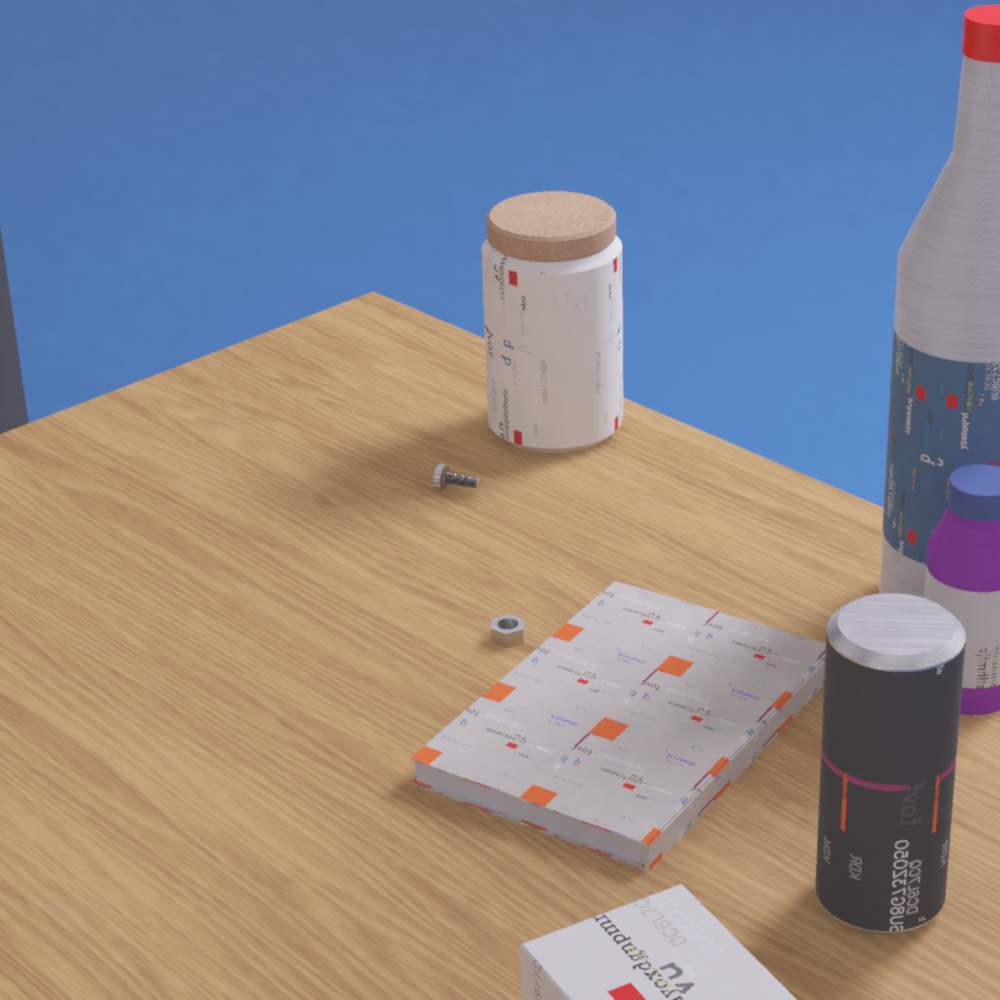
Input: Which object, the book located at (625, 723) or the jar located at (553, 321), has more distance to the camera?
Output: The jar.
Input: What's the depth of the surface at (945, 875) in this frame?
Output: 92.9 cm.
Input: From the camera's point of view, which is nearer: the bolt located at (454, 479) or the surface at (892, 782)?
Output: The surface at (892, 782).
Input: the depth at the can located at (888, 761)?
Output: 88.5 cm.
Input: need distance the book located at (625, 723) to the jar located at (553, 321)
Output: 29.8 cm.
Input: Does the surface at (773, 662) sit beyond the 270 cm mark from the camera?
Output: No.
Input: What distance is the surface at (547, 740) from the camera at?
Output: 103.3 cm.
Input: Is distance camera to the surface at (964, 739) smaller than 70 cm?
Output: No.
